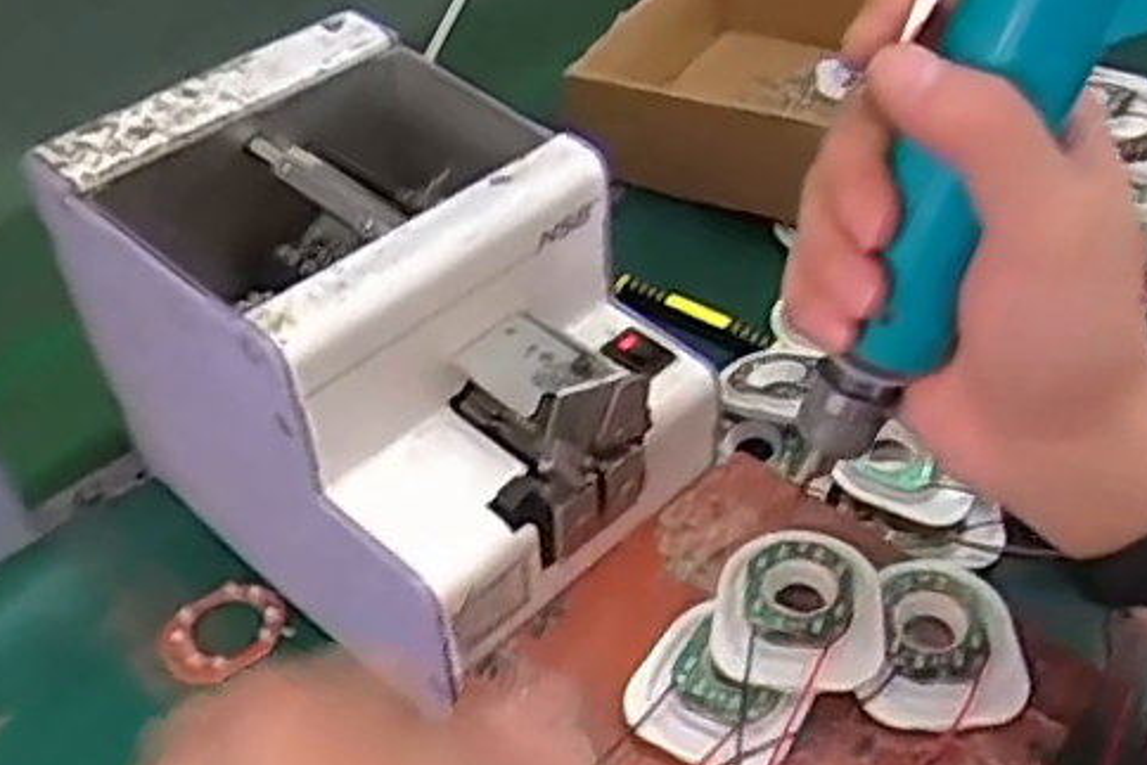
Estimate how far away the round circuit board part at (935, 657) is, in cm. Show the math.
Endpoints: (860, 691), (1032, 691)
Actual span: about 5.1 cm
Span in the image = 1032 - 860 = 172 px
Focal length: about 1320 px
Depth = focal length * actual span / span in the image = 1320 * 5.1 / 172 = 39.1 cm
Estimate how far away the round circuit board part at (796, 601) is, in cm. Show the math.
Endpoints: (711, 613), (883, 613)
Actual span: about 5.1 cm
Span in the image = 883 - 711 = 172 px
Depth = focal length * actual span / span in the image = 1320 * 5.1 / 172 = 39.1 cm
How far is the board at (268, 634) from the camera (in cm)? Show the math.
Endpoints: (163, 667), (284, 602)
Actual span: about 4.7 cm
Span in the image = sqrt((284 - 163)^2 + (667 - 602)^2) = 137 px
Depth = focal length * actual span / span in the image = 1320 * 4.7 / 137 = 45.3 cm
